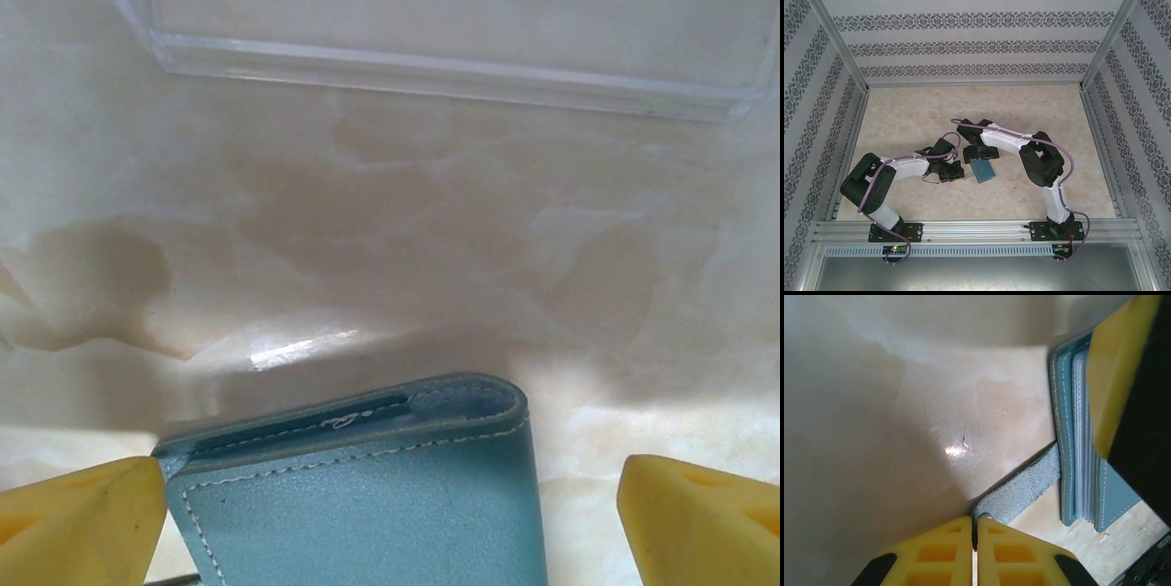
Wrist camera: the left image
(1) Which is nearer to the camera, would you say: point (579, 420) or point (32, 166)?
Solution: point (32, 166)
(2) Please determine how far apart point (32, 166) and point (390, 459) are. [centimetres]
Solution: 8.3cm
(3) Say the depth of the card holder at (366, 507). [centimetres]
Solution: 9.3cm
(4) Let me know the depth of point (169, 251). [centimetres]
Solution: 9.0cm
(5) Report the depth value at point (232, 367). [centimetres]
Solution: 9.9cm
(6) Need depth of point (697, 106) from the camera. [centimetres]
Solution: 8.5cm
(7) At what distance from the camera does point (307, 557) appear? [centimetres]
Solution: 9.8cm
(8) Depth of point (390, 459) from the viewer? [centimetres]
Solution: 9.0cm
